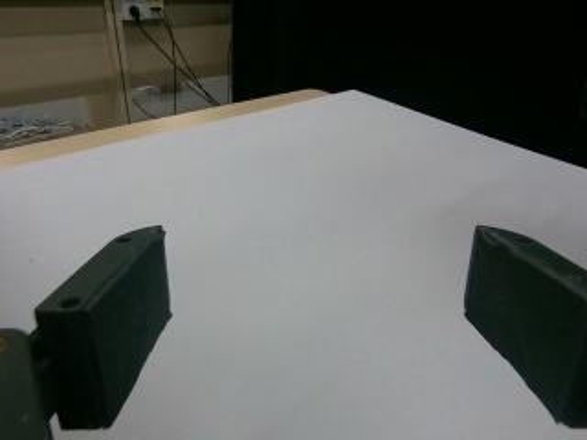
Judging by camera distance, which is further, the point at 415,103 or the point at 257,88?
the point at 257,88

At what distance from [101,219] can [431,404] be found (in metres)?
0.278

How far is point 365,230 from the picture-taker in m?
0.349

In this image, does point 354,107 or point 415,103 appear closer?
point 354,107

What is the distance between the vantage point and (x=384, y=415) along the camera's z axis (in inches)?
8.21

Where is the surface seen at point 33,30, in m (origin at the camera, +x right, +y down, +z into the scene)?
(-0.871, -0.638, 1.299)

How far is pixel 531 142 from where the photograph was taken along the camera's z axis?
924 millimetres

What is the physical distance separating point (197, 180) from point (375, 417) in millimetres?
271

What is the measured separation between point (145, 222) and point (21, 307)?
0.110 m

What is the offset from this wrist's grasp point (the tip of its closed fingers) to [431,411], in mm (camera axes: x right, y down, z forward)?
(66, 96, 101)

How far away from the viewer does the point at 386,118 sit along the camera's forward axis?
0.590 m

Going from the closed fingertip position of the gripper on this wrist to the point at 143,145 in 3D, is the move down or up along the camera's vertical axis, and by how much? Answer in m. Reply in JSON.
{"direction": "up", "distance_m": 0.091}

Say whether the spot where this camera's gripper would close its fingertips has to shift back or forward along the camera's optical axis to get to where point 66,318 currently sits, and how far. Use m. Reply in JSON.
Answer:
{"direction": "back", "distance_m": 0.052}

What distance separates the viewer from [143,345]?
81 millimetres

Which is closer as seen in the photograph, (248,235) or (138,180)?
(248,235)

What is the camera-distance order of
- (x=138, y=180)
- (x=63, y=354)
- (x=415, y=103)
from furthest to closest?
(x=415, y=103) > (x=138, y=180) > (x=63, y=354)

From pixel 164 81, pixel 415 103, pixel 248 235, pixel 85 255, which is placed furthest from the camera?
pixel 164 81

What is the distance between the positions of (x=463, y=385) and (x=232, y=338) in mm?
137

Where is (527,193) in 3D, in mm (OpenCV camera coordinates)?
(251, -29, 429)

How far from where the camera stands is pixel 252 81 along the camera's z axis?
1.522m

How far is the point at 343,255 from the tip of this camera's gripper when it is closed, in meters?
0.207

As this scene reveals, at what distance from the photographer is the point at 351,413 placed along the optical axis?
20.8cm

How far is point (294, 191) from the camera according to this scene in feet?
1.282

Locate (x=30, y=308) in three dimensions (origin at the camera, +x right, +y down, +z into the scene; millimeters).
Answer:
(-165, 56, 243)

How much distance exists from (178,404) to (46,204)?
9.12 inches

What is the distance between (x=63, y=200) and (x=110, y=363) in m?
0.327

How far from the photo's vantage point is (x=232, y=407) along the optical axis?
0.204 m
